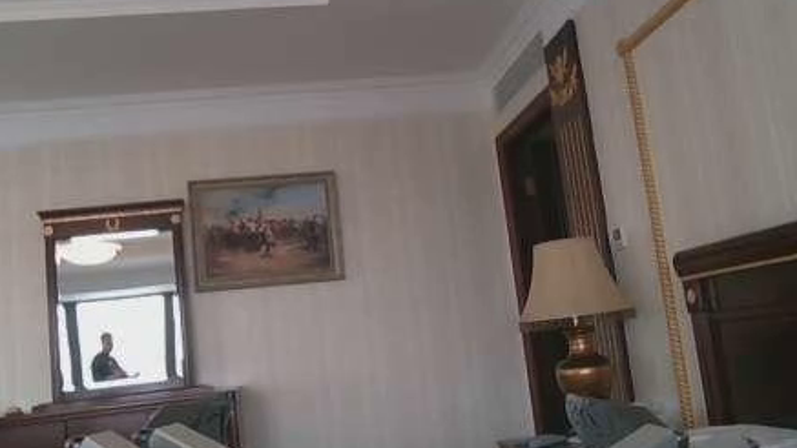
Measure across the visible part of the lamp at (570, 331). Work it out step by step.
True size ≈ 55.3 cm
Edge pixels: (559, 385), (590, 239)
Apparent size = √((590 − 559)² + (385 − 239)²) = 149 px
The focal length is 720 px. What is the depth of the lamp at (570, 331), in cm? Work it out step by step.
Depth = focal length × true size / apparent size = 720 × 55.3 / 149 = 267.2 cm
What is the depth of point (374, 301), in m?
3.876
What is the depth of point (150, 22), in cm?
306.5
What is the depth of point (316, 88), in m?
4.006
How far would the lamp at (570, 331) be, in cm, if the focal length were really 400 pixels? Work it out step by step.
Depth = focal length × true size / apparent size = 400 × 55.3 / 149 = 148.5 cm
